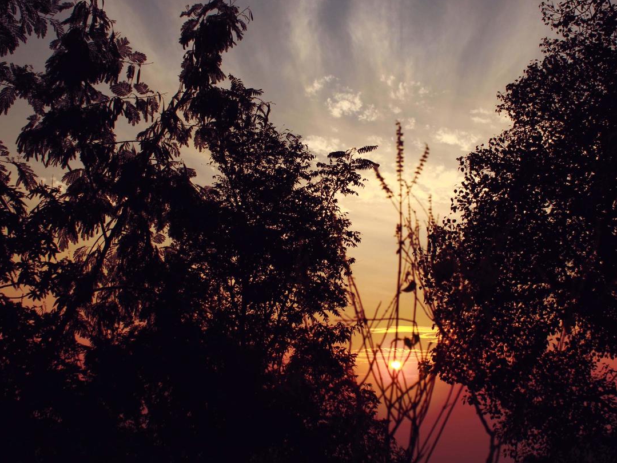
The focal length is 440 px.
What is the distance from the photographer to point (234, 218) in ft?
50.9

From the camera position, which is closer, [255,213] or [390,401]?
[390,401]

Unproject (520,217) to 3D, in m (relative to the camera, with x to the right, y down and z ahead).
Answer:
(5.64, -0.38, 11.41)

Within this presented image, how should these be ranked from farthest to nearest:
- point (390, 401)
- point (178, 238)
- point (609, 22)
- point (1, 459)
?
1. point (178, 238)
2. point (609, 22)
3. point (1, 459)
4. point (390, 401)

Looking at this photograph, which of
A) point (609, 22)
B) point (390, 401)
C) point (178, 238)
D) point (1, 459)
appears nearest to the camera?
point (390, 401)

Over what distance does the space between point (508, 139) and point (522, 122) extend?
0.62 metres

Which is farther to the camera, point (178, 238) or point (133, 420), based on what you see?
point (178, 238)

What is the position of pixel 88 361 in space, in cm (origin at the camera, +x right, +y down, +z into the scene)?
(-584, 349, 1241)

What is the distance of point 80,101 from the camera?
15.4 metres

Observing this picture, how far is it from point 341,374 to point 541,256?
7481 millimetres

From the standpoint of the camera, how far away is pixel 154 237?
605 inches

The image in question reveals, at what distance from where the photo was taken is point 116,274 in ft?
51.5

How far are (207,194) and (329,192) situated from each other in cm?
450

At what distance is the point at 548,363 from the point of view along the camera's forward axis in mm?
11830

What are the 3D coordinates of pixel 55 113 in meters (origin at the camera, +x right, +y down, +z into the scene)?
(-7.71, -3.63, 14.32)

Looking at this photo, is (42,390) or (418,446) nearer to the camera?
(418,446)

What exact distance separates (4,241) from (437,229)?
11.4 metres

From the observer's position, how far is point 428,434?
3307 millimetres

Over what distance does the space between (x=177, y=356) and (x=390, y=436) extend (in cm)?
1034

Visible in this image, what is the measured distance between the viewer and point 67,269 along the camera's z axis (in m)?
12.4

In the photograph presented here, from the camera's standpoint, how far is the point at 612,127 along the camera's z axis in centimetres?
1013

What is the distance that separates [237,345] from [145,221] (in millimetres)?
4924

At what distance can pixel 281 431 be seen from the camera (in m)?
13.2
